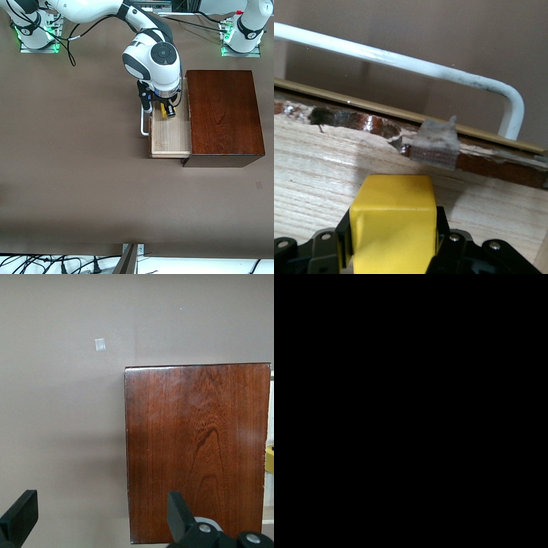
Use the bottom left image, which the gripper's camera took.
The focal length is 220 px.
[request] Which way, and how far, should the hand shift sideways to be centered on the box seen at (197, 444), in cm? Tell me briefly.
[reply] I'd say 15.8 cm to the right.
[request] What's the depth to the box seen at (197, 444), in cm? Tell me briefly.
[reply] Looks like 40.4 cm.
